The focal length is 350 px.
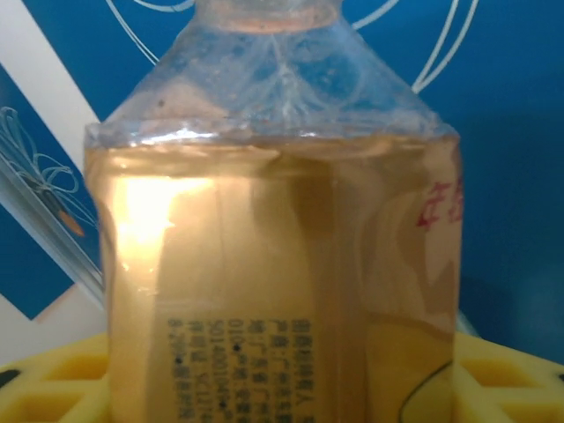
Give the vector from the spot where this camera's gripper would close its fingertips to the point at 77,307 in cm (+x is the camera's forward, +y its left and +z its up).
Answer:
(63.0, 43.0, -17.0)

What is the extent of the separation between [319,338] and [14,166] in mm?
707

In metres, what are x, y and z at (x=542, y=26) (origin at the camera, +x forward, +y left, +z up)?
(0.136, -0.104, 0.073)

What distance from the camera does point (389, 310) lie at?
0.167ft

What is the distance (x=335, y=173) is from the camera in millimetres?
45

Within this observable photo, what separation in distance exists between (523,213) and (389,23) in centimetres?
12.3

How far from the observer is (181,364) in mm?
53

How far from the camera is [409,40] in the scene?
16.3 cm

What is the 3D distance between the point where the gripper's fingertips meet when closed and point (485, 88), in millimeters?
146

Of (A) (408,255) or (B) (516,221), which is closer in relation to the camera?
(A) (408,255)

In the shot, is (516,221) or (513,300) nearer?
(516,221)

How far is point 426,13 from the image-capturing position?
153 millimetres

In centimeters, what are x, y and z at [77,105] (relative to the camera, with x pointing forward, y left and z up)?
(35.3, 20.8, 11.0)

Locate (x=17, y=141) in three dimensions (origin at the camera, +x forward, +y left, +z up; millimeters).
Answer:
(506, 389, 104)

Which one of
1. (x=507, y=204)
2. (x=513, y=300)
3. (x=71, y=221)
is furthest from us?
(x=71, y=221)

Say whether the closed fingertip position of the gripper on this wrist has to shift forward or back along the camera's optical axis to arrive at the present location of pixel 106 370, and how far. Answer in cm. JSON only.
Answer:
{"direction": "back", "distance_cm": 2.3}

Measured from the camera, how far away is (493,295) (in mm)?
230

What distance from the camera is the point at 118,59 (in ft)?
0.91

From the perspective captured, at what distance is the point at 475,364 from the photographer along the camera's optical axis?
7.0 cm

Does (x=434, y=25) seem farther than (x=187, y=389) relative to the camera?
Yes

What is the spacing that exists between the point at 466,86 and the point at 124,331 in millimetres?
175

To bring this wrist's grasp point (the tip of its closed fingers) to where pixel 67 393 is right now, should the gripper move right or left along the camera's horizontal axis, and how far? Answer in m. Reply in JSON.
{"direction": "left", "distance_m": 0.038}

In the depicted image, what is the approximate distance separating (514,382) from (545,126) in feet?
0.46

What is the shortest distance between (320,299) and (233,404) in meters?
0.02

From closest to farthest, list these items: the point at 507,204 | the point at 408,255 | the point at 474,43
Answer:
the point at 408,255 < the point at 474,43 < the point at 507,204

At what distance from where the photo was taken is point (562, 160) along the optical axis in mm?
161

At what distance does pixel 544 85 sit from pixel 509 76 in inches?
0.55
